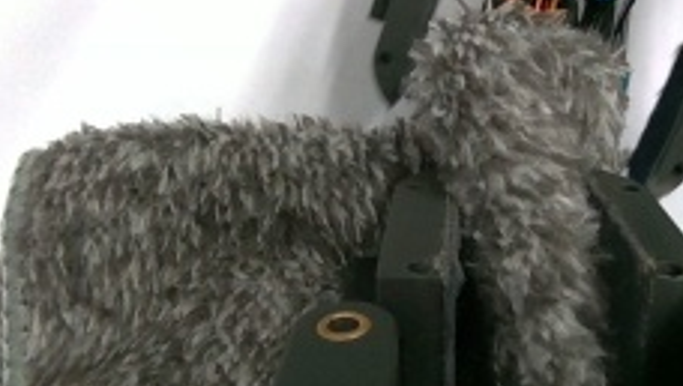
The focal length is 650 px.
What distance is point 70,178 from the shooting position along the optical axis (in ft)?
0.390

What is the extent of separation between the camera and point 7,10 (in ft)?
0.678

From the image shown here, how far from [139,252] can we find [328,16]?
0.119 m

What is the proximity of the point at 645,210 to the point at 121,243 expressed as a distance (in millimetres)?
85

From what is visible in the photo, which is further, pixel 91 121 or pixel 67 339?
pixel 91 121

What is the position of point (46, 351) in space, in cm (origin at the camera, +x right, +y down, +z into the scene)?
(-4.8, 2.6, 11.9)

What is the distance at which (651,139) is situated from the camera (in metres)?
0.155

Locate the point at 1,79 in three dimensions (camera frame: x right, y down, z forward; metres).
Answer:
(-0.092, -0.032, 0.198)

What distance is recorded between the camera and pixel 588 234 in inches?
3.34

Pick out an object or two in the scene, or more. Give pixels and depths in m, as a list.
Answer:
- grey cloth [199,255]: 0.118 m

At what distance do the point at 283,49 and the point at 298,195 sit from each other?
0.105 metres

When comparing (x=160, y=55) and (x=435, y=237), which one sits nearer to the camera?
(x=435, y=237)

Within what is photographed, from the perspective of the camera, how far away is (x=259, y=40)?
207 mm

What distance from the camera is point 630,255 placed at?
76 millimetres

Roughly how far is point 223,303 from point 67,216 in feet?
0.099

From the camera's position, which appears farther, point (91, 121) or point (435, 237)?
point (91, 121)

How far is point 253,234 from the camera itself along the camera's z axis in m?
0.117

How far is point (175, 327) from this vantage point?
0.373ft
